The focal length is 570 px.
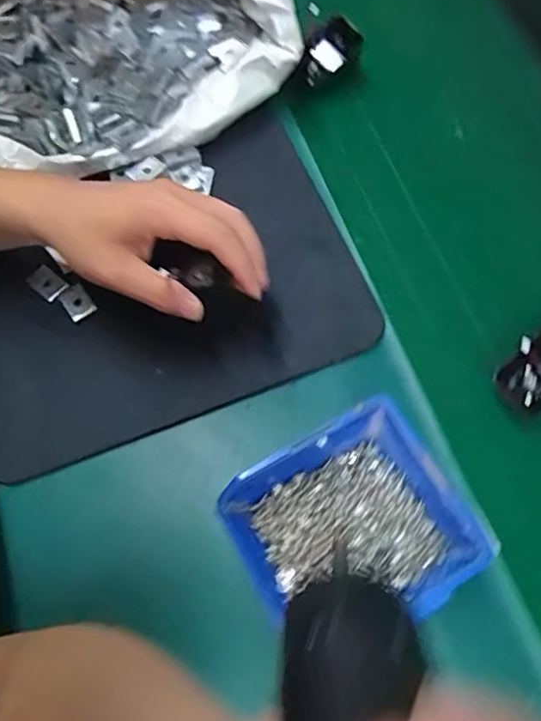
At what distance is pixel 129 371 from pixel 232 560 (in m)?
0.15

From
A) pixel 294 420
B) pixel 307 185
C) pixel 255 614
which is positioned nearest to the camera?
pixel 255 614

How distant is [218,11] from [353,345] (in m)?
0.32

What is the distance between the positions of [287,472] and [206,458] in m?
0.06

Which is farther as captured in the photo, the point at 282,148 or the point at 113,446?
the point at 282,148

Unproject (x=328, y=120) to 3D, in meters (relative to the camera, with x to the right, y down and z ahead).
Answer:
(0.052, -0.215, 0.519)

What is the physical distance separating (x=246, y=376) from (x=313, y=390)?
49 millimetres

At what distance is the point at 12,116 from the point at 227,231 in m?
0.24

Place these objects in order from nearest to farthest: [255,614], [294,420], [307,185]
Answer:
[255,614], [294,420], [307,185]

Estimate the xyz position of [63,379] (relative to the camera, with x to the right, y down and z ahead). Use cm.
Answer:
(-15.0, 1.4, 41.8)

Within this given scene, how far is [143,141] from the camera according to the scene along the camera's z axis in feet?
1.53

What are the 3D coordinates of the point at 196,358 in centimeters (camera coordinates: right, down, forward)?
(-5.3, -0.1, 41.1)

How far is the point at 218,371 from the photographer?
40.8 cm

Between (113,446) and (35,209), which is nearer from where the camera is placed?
(35,209)

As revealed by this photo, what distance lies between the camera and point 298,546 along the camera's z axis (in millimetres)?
341

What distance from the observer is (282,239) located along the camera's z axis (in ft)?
1.50

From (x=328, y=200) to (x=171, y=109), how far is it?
0.15 metres

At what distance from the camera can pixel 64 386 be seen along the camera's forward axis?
41.7 centimetres

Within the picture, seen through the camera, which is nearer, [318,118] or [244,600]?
[244,600]

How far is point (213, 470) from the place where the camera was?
0.39 metres

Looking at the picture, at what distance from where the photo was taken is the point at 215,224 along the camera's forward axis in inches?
13.91

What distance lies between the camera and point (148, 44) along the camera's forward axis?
1.642ft

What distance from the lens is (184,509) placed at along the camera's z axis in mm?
378
